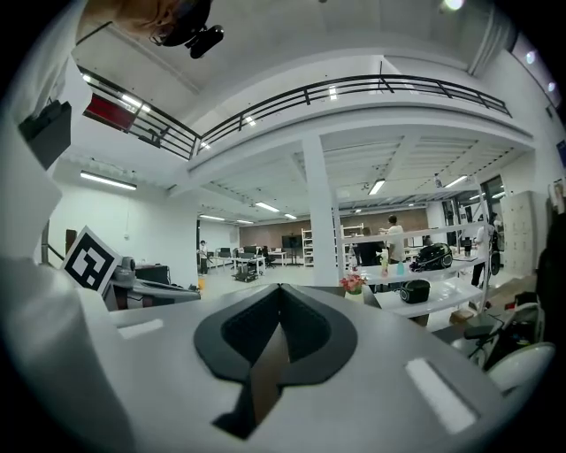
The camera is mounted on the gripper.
1. Tell me how far into the scene the spot at (x=236, y=238) sits, measured from the camera.
Its depth is about 19.5ft.
2. What's the straight distance from the spot at (x=157, y=218) over to the spot at (x=244, y=121)?
It comes to 9.6ft.
3. Which is nearer in depth, the spot at (x=272, y=132) or the spot at (x=244, y=184)?
It's the spot at (x=272, y=132).
4. How much distance separates the camera from the spot at (x=334, y=203)?
Close to 4.2ft.
5. Say the depth of the spot at (x=244, y=121).
Maybe 6.9ft.
6. Does the spot at (x=157, y=218) appear deeper in the image than the spot at (x=287, y=139)? Return a boolean.
True
